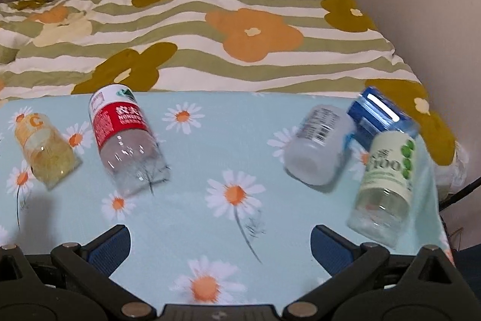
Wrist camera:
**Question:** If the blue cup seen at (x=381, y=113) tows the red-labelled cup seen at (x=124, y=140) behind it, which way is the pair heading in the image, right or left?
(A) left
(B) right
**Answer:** B

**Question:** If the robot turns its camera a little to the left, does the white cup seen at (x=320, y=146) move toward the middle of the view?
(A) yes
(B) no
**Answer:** B

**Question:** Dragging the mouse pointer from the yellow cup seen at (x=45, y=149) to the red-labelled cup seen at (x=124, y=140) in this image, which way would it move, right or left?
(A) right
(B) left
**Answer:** A

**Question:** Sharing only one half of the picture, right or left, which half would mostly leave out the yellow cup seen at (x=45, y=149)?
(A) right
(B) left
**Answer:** A

